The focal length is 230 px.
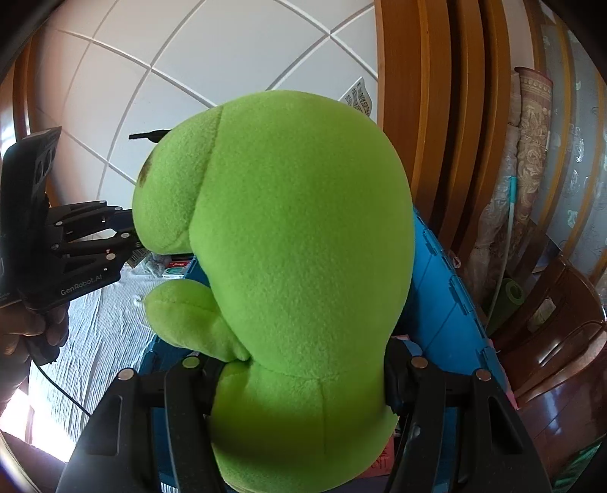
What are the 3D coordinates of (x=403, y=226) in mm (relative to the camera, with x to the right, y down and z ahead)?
(35, -11, 75)

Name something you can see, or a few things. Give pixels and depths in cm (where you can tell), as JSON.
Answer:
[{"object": "wooden chair", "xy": [565, 344]}, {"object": "striped cloth", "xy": [110, 326], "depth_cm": 57.1}]

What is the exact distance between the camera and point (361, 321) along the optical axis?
0.232 feet

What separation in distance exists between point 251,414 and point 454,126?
0.839 m

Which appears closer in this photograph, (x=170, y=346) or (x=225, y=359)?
(x=225, y=359)

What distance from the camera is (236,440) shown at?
6.3cm

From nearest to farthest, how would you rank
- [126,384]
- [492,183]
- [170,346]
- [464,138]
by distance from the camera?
1. [126,384]
2. [170,346]
3. [464,138]
4. [492,183]

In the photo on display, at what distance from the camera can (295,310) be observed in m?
0.066

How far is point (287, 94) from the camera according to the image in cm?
6.4

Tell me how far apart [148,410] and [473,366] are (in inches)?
11.98

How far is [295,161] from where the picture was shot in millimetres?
61

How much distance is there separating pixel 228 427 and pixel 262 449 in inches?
0.59

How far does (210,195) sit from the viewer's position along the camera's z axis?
6.4cm

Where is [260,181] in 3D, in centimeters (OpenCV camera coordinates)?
(-1.2, -2.1, 6.1)

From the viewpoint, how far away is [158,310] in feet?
0.246

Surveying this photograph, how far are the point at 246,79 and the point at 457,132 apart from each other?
2.241ft

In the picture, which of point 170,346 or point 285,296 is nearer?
point 285,296

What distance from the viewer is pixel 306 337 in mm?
67
